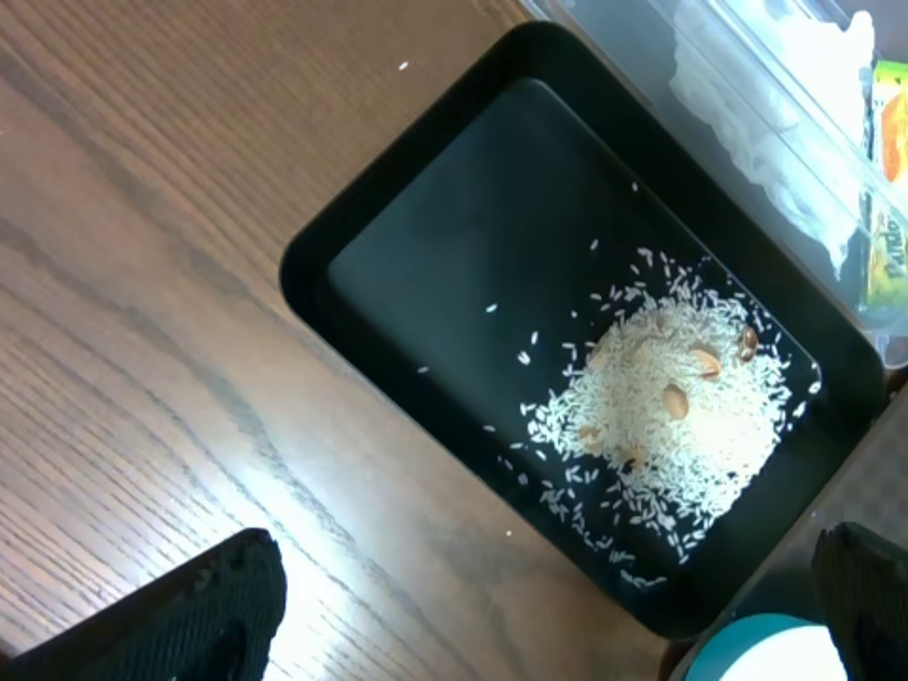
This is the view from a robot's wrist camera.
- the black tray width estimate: 19 centimetres
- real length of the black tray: 28 centimetres
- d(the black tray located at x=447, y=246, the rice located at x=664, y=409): 15 centimetres
